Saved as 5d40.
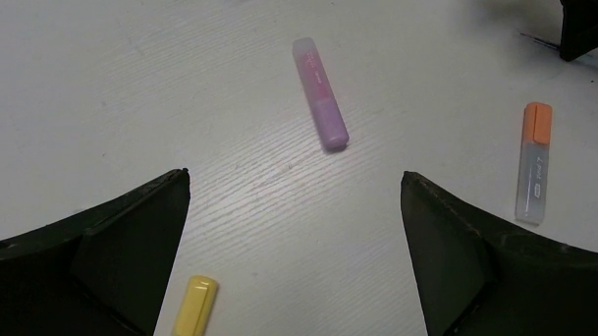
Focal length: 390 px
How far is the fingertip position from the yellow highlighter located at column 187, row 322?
21.2 cm
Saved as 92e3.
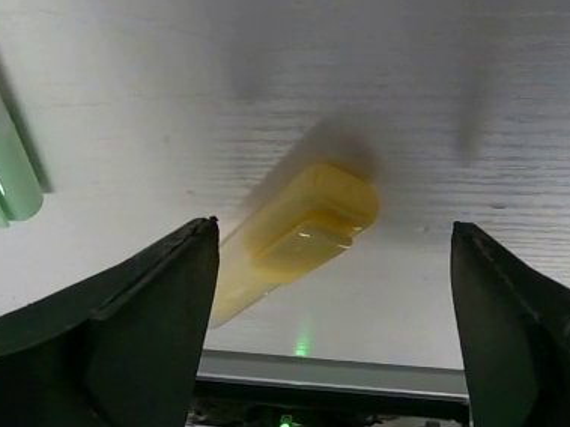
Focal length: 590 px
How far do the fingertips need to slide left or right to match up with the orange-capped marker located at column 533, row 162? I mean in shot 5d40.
Right 21.4 cm
